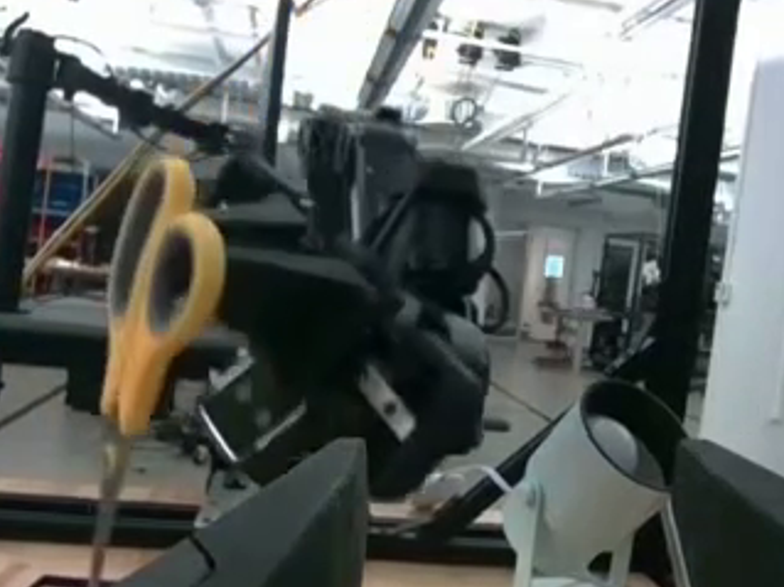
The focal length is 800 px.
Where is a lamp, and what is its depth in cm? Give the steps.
Pixel: (588, 494)
Edge pixels: (520, 486), (641, 525)
Size in the image = √((641 - 520)² + (525 - 486)²) = 127 px
Actual size ≈ 10.8 cm
Distance = focal length · actual size / size in the image = 800 · 10.8 / 127 = 68.0 cm
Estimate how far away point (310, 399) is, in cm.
27.6
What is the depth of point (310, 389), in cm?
27.5
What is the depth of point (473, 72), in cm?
510.6
